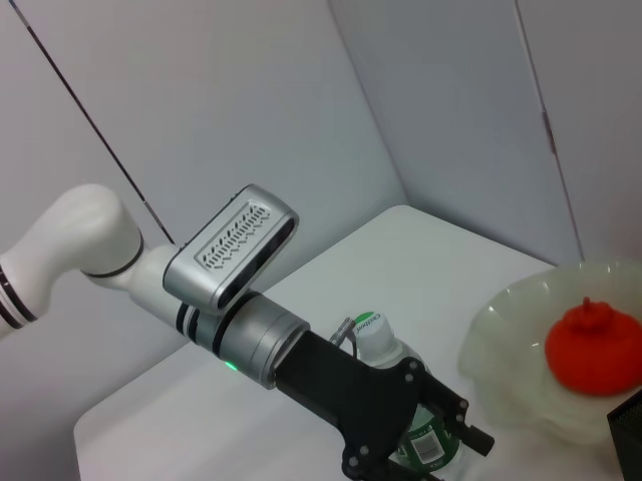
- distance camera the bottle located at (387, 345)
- 0.47 m
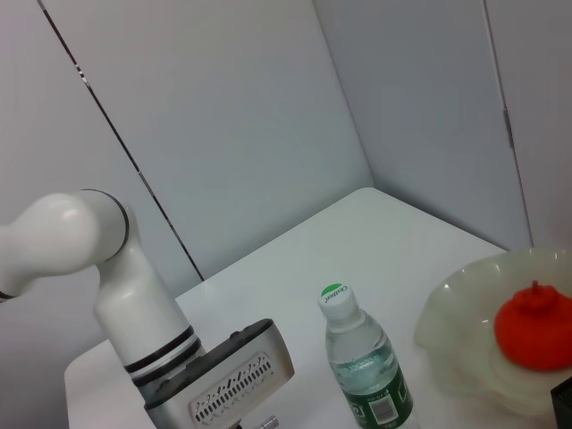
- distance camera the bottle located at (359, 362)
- 0.48 m
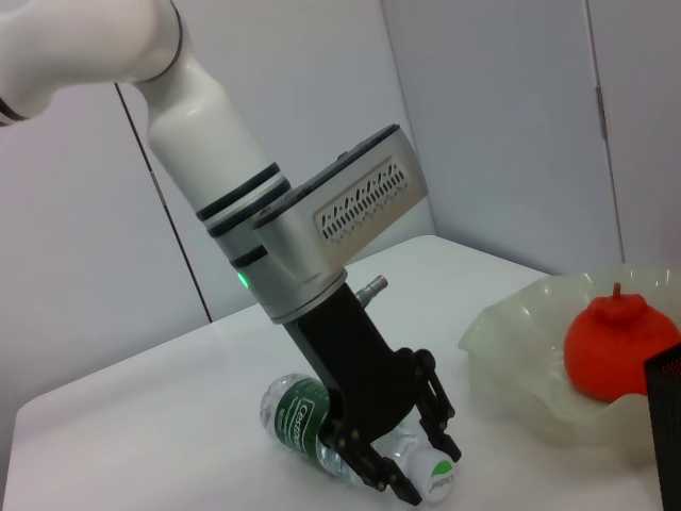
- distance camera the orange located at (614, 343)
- 0.48 m
